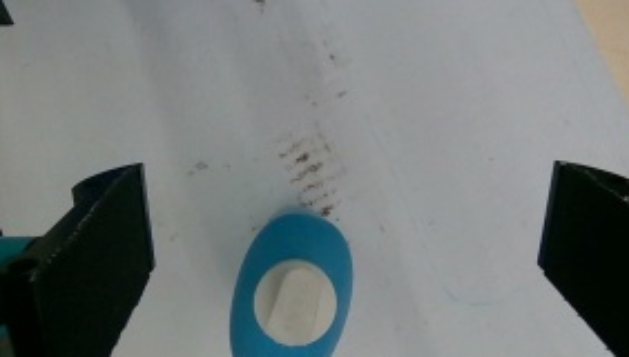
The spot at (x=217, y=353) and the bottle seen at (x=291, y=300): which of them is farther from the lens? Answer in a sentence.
My answer is the spot at (x=217, y=353).
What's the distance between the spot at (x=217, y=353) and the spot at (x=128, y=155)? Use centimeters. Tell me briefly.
Best guess: 17.0cm.
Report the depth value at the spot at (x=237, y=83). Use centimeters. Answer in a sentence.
It's about 38.9cm away.
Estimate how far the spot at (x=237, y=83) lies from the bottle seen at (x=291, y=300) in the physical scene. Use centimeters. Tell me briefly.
Roughly 24.5cm in a straight line.
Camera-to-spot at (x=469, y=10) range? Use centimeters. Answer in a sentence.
The spot at (x=469, y=10) sits about 40.6cm away.
